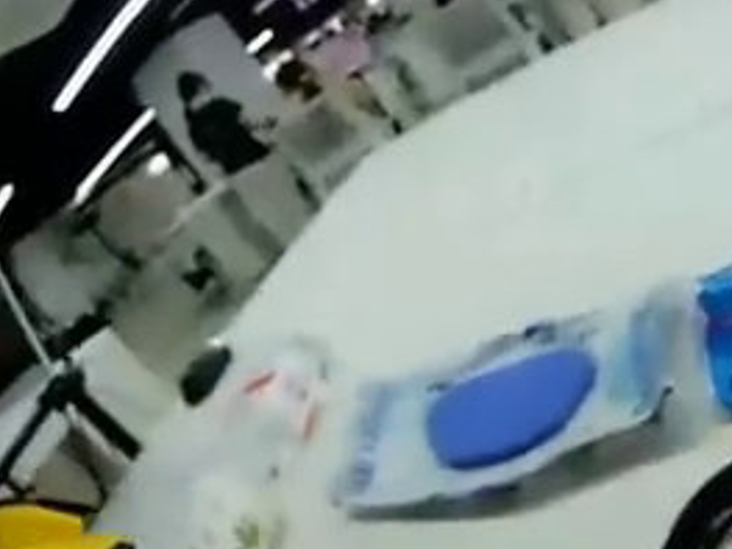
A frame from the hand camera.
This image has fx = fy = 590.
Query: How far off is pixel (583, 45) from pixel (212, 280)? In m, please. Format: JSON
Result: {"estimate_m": 3.91}
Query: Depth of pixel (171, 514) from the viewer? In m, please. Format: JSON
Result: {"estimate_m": 0.50}
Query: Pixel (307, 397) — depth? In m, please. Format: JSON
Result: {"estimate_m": 0.47}
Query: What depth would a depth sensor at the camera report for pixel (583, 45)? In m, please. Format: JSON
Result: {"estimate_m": 0.95}
